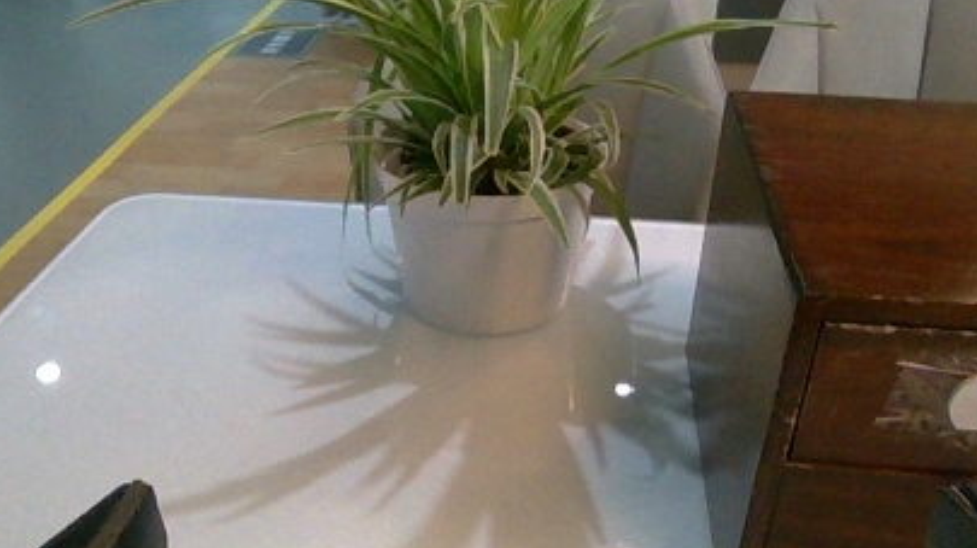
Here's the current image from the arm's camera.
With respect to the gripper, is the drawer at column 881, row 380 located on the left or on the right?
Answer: I'm going with right.
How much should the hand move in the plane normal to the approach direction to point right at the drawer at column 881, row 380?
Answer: Move 18.1 centimeters right and 16.6 centimeters down.
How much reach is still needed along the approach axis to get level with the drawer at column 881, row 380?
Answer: About 27.2 centimeters, forward only.
